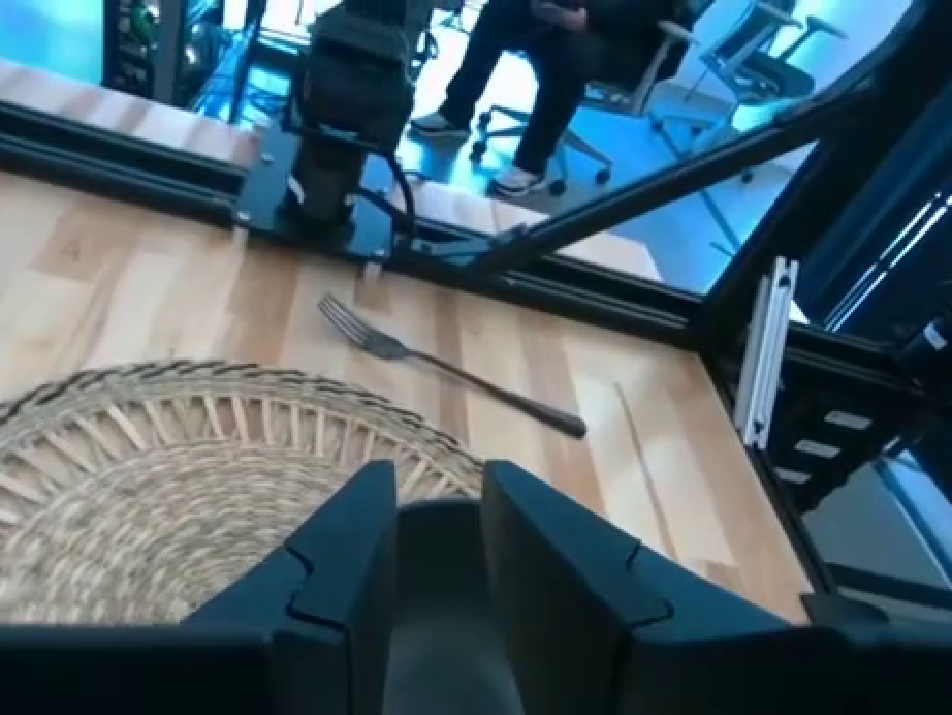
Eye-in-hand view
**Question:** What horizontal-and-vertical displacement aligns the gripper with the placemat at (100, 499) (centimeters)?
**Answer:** Move the gripper 15.0 cm left and 11.3 cm down.

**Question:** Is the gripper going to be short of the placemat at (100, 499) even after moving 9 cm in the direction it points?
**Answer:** yes

